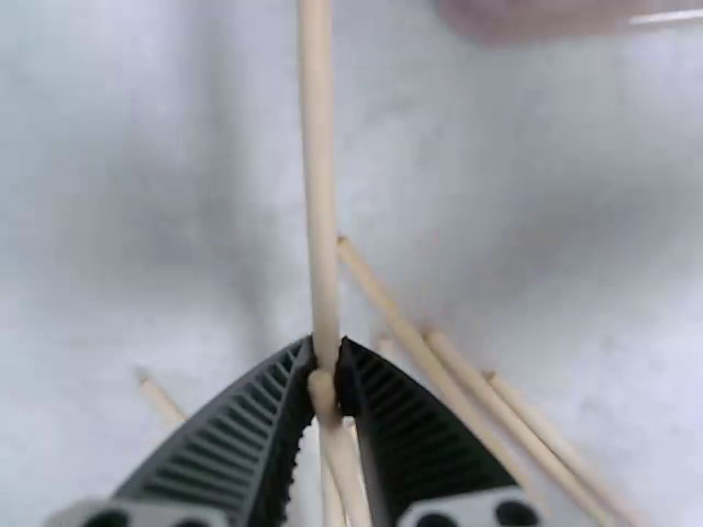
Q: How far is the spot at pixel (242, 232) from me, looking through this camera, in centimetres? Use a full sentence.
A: Measured from the camera, the spot at pixel (242, 232) is 14.9 centimetres away.
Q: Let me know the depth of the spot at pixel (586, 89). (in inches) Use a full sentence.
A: The depth of the spot at pixel (586, 89) is 5.4 inches.
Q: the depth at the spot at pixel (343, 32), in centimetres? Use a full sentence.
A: The distance from the camera to the spot at pixel (343, 32) is 13.2 centimetres.
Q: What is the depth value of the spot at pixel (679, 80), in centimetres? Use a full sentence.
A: Looking through the camera, the spot at pixel (679, 80) is about 13.7 centimetres away.
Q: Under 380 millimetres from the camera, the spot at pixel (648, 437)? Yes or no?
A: Yes.
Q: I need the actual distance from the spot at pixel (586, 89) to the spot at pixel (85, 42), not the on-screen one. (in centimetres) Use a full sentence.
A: As the crow flies, the spot at pixel (586, 89) to the spot at pixel (85, 42) is 13.6 centimetres.
